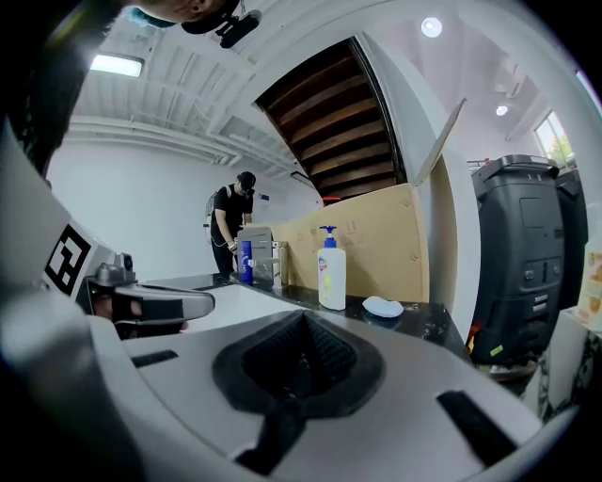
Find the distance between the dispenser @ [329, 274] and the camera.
Maybe 12.7 in.

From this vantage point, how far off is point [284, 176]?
That's 134.4 in.

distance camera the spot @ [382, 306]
10.5 in from the camera.

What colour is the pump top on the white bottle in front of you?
The pump top is blue.

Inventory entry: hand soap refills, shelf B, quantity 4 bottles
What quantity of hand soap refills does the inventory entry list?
4 bottles

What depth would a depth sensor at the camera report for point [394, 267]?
The camera is 12.3 in from point [394, 267].

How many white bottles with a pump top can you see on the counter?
There is one white bottle with a pump top.

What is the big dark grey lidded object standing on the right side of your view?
A wheeled rubbish bin

